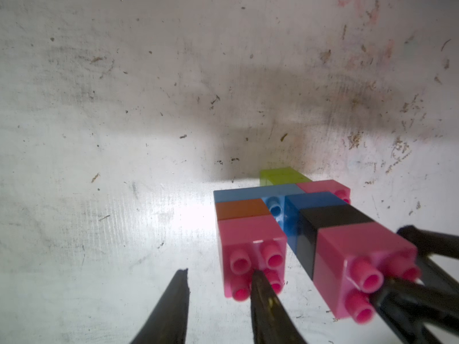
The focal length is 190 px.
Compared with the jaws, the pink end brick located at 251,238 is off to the right.
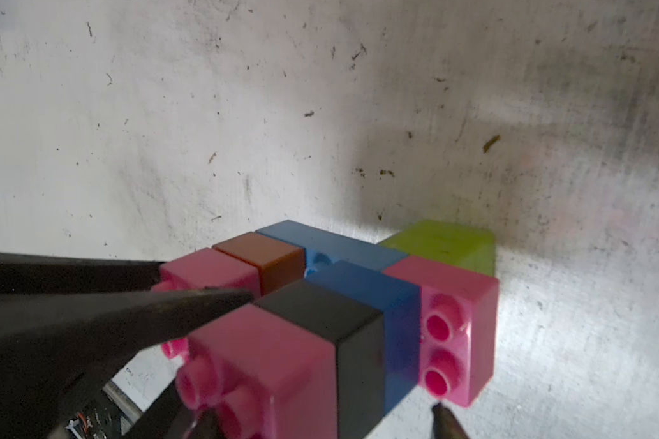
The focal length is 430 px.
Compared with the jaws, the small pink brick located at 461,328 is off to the right.
